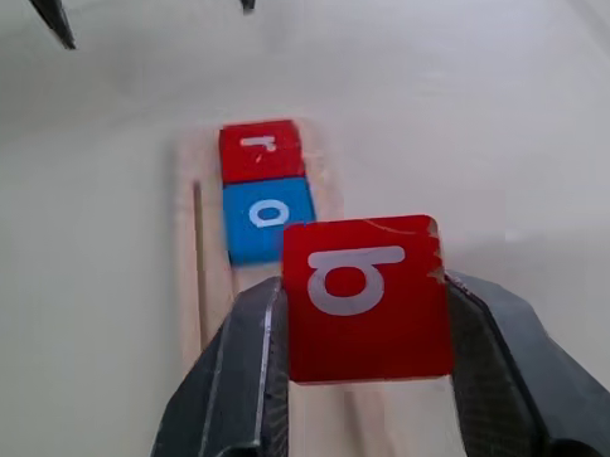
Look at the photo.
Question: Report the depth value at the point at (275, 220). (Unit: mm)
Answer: ~183 millimetres

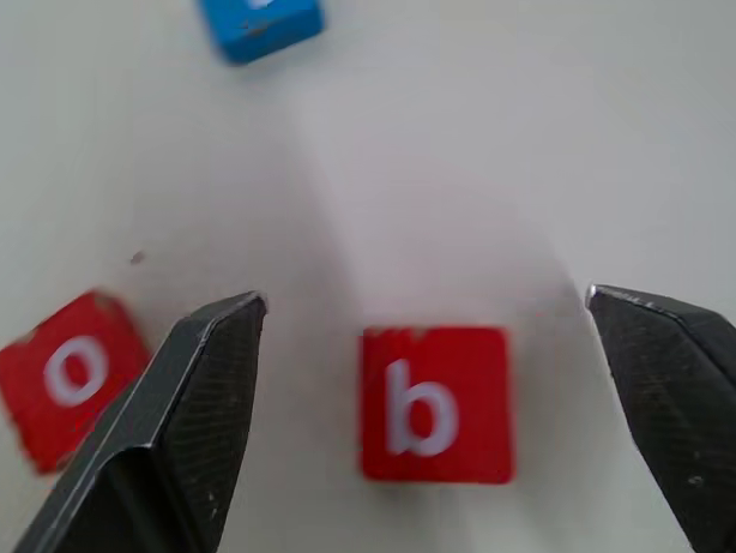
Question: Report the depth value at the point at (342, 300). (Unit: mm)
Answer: ~116 millimetres

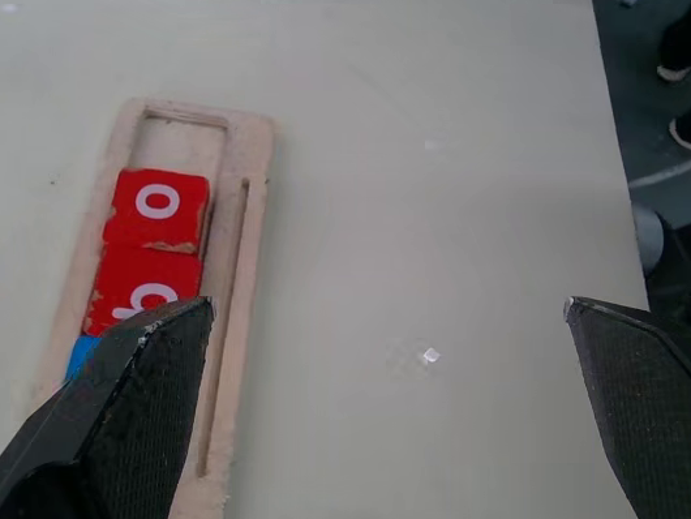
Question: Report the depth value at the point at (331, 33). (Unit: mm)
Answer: ~234 millimetres

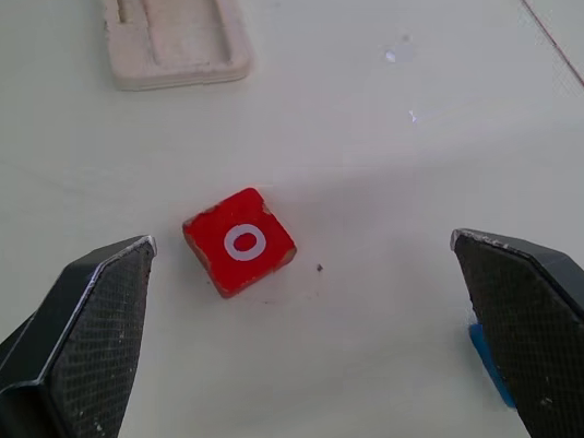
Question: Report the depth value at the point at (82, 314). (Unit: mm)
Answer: ~64 millimetres

